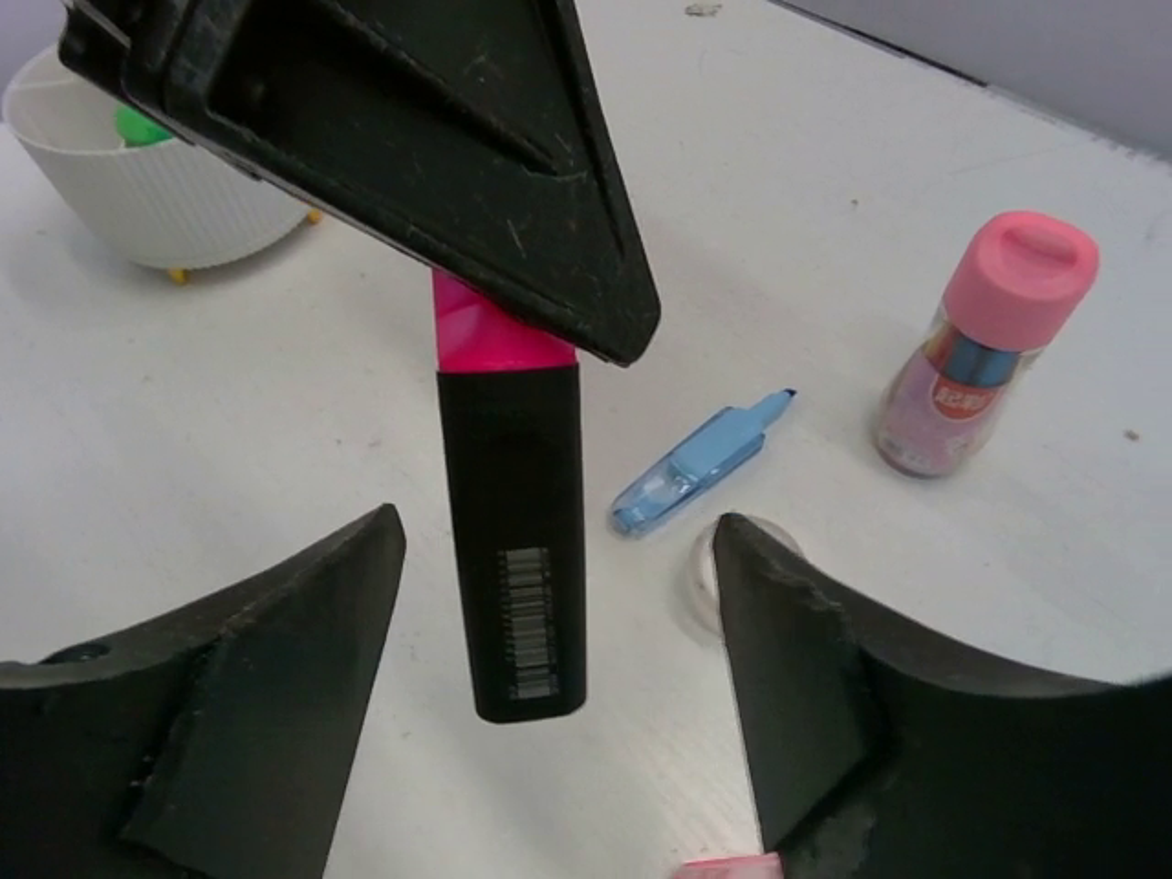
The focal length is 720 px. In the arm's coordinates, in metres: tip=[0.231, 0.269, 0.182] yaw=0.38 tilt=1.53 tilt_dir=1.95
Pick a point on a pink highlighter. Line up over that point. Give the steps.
Pink highlighter: pixel (510, 403)
Where the gripper would land: (555, 530)
Error right in the image ≈ -0.006 m
Error up in the image ≈ 0.008 m
Image right, in the arm's axes = (cos(yaw), sin(yaw)) = (cos(0.38), sin(0.38)) = (0.929, 0.371)
Image up, in the arm's axes = (-sin(yaw), cos(yaw)) = (-0.371, 0.929)
Move = error right · image right + error up · image up = -0.006 · (0.929, 0.371) + 0.008 · (-0.371, 0.929) = (-0.009, 0.005) m
Target = tip + move = (0.231, 0.269) + (-0.009, 0.005) = (0.222, 0.274) m
Distance to move = √((-0.009)² + 0.005²) = 0.010 m
Lined up already (within 0.02 m)? 0.010 < 0.02, so yes
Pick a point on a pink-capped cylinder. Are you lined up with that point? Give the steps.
Pink-capped cylinder: pixel (1028, 270)
Where the gripper would land: (555, 530)
Error right in the image ≈ 0.155 m
Error up in the image ≈ 0.119 m
Image right, in the arm's axes = (cos(yaw), sin(yaw)) = (cos(0.38), sin(0.38)) = (0.929, 0.371)
Image up, in the arm's axes = (-sin(yaw), cos(yaw)) = (-0.371, 0.929)
Move = error right · image right + error up · image up = 0.155 · (0.929, 0.371) + 0.119 · (-0.371, 0.929) = (0.100, 0.168) m
Target = tip + move = (0.231, 0.269) + (0.100, 0.168) = (0.331, 0.437) m
Distance to move = √(0.100² + 0.168²) = 0.196 m
Lined up (within 0.02 m)? 0.196 ≥ 0.02, so no
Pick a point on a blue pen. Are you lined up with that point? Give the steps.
Blue pen: pixel (729, 438)
Where the gripper would land: (555, 530)
Error right in the image ≈ 0.068 m
Error up in the image ≈ 0.132 m
Image right, in the arm's axes = (cos(yaw), sin(yaw)) = (cos(0.38), sin(0.38)) = (0.929, 0.371)
Image up, in the arm's axes = (-sin(yaw), cos(yaw)) = (-0.371, 0.929)
Move = error right · image right + error up · image up = 0.068 · (0.929, 0.371) + 0.132 · (-0.371, 0.929) = (0.014, 0.148) m
Target = tip + move = (0.231, 0.269) + (0.014, 0.148) = (0.245, 0.417) m
Distance to move = √(0.014² + 0.148²) = 0.149 m
Lined up (within 0.02 m)? 0.149 ≥ 0.02, so no
